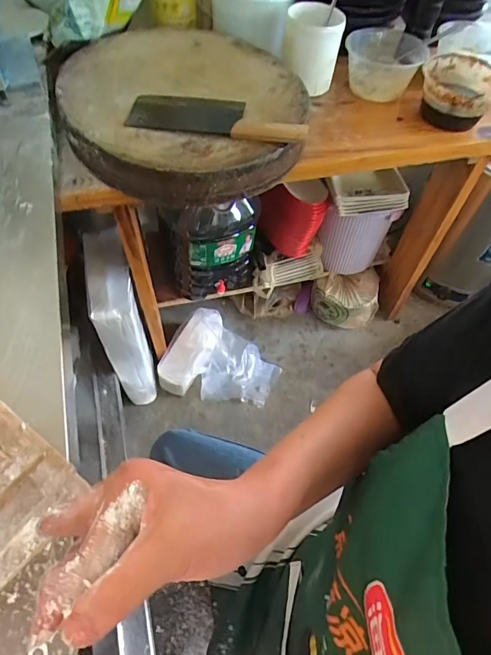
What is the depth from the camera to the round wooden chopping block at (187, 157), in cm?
69.3
